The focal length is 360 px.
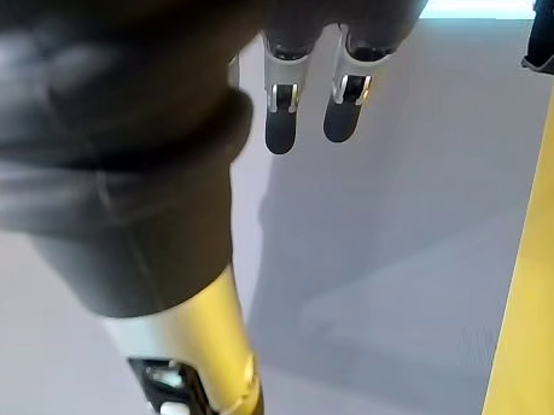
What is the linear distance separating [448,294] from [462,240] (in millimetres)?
88

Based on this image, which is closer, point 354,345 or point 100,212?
point 100,212

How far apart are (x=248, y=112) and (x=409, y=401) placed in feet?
2.16

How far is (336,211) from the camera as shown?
0.64 metres

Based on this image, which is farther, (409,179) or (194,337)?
(409,179)

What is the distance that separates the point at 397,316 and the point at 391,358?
0.227 ft

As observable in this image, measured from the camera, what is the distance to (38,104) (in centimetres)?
4.2

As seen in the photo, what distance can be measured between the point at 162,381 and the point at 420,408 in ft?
2.08

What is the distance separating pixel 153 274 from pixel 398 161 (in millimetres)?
604

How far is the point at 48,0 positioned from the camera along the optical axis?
0.04m

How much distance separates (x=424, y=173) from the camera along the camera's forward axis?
60.7 cm

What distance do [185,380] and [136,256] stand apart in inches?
1.49

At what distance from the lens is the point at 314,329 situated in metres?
0.64

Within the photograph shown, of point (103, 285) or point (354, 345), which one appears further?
point (354, 345)

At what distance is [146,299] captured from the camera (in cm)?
6.5

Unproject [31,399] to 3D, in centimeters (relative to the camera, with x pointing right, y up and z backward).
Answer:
(-46.7, -36.7, -66.8)

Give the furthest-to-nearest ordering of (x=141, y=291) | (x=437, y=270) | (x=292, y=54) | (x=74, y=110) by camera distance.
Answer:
(x=437, y=270), (x=292, y=54), (x=141, y=291), (x=74, y=110)

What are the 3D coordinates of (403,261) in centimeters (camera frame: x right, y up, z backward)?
(20.5, -8.7, -60.9)

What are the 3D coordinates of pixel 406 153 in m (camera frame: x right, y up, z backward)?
(0.211, 0.089, -0.615)

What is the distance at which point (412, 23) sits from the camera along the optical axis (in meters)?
0.10

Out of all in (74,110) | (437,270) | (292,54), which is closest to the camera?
(74,110)

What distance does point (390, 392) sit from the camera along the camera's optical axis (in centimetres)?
60.4

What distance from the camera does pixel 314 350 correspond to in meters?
0.64
